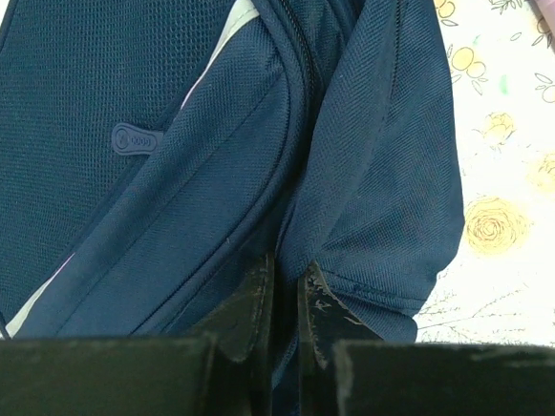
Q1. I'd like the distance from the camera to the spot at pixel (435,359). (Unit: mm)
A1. The camera is 32 millimeters from the spot at pixel (435,359).

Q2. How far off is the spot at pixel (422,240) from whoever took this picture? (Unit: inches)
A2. Roughly 6.7 inches from the viewpoint.

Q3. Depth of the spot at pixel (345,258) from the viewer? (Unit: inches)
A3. Its depth is about 5.9 inches.

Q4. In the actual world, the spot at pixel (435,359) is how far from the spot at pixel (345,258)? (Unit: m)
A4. Roughly 0.119 meters in a straight line.

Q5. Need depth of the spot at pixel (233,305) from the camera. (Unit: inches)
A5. Roughly 3.8 inches.

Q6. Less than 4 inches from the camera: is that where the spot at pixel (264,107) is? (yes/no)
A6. No

